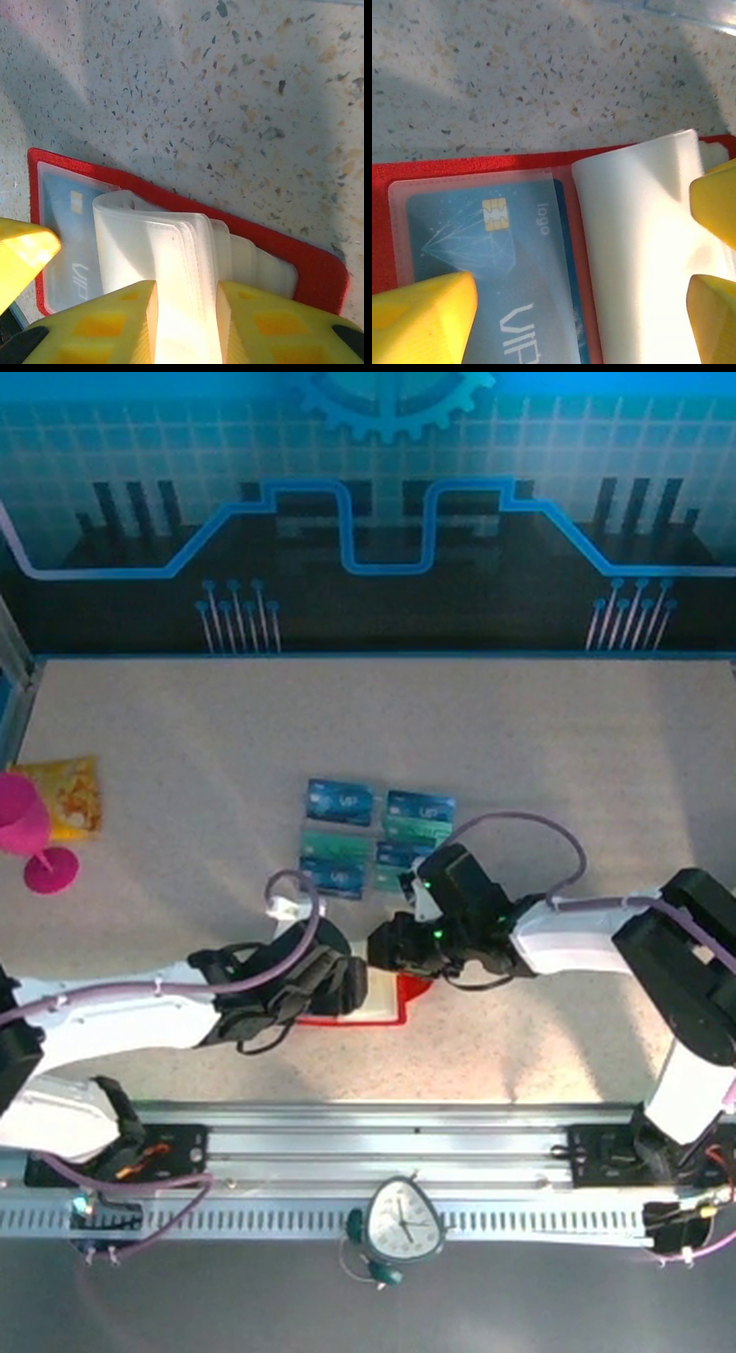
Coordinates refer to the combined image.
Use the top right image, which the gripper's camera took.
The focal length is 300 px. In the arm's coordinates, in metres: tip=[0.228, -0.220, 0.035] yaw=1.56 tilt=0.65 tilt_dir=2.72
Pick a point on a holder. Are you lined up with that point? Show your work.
Holder: pixel (372, 227)
Going straight down, the gripper lands at: (564, 276)
Error right in the picture ≈ -0.067 m
Error up in the picture ≈ 0.018 m
Picture right, in the arm's axes = (cos(yaw), sin(yaw)) = (cos(1.56), sin(1.56)) = (0.011, 1.000)
Picture up, in the arm's axes = (-sin(yaw), cos(yaw)) = (-1.000, 0.011)
Move = error right × picture right + error up × picture up = -0.067 × (0.011, 1.000) + 0.018 × (-1.000, 0.011) = (-0.019, -0.067) m
Target = tip + move = (0.228, -0.220) + (-0.019, -0.067) = (0.209, -0.287) m
Length of the move = √((-0.019)² + (-0.067)²) = 0.070 m
Lined up (within 0.02 m)? 0.070 ≥ 0.02, so no
